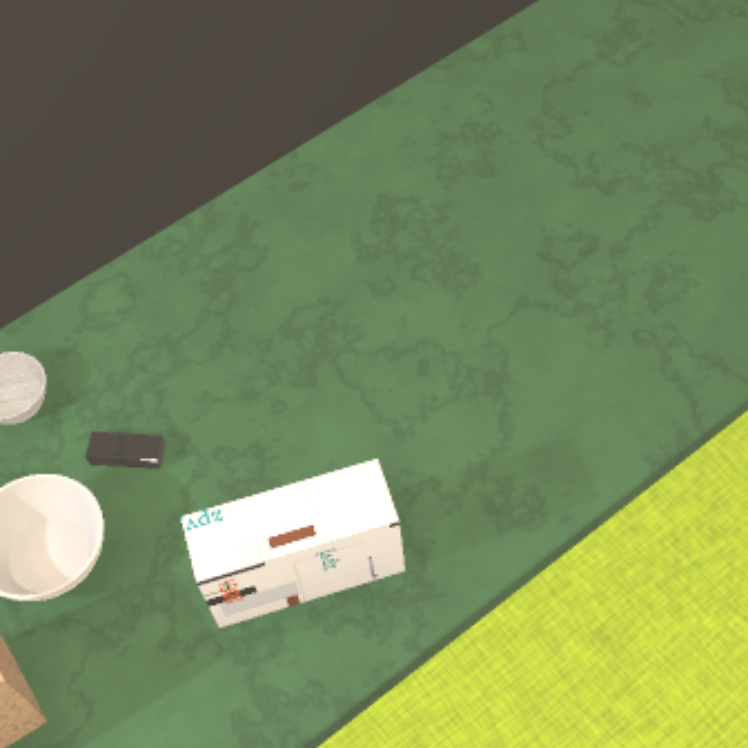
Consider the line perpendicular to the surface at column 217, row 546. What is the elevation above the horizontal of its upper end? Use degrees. About 90°
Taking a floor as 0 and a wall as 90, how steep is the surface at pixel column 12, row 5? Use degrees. About 90°
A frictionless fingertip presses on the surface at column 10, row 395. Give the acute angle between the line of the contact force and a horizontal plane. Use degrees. About 90°
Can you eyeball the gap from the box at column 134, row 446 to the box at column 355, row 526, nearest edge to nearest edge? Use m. About 0.11 m
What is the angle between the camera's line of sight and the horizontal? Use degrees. About 57°
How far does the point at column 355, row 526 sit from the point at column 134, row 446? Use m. About 0.25 m
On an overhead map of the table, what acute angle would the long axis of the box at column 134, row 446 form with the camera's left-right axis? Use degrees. About 6°
